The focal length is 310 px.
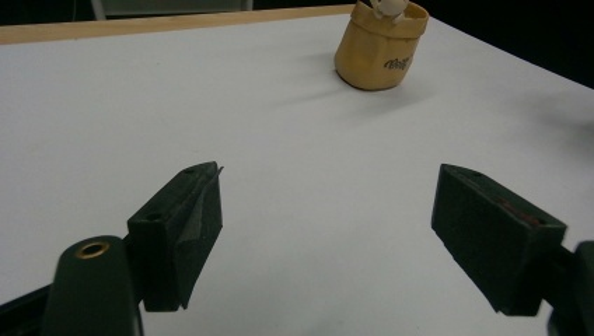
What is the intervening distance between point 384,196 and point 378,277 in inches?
2.62

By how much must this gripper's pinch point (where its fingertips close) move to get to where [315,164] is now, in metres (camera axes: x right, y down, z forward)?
(0.005, -0.010, 0.124)

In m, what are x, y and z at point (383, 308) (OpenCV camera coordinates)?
(0.046, 0.076, 0.164)

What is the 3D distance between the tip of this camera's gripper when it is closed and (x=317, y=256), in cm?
8.0

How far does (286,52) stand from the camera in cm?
37.3

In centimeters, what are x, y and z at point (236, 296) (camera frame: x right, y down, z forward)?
(-3.1, 6.6, 15.6)

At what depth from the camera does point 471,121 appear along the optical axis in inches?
12.85

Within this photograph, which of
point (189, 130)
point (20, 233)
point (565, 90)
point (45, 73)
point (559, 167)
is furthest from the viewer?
point (565, 90)

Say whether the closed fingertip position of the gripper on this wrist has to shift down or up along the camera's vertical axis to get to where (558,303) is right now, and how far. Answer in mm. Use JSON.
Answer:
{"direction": "down", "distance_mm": 21}

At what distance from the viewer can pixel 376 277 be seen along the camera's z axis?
0.176m

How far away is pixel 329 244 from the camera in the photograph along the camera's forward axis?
18.8cm

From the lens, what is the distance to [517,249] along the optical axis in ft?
0.221

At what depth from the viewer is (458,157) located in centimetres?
27.6

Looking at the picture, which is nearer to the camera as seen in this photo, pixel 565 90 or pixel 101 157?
pixel 101 157

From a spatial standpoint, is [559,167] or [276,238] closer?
[276,238]

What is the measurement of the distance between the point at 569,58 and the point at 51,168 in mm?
769

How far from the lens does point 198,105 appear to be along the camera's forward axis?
266mm

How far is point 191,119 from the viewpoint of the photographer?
0.825 feet

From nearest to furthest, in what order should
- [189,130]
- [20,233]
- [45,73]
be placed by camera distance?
[20,233] → [189,130] → [45,73]

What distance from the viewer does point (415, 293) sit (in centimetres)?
17.4

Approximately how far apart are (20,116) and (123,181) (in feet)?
0.343

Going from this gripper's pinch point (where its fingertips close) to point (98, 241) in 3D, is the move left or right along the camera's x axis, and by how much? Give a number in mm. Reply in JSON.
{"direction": "left", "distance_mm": 54}

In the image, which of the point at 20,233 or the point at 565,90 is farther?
the point at 565,90

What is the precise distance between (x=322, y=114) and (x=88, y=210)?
19.9 cm

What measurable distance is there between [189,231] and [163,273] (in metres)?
0.011

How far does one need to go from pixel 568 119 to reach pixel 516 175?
177 millimetres

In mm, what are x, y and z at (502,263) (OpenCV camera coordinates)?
(49, 23, 72)
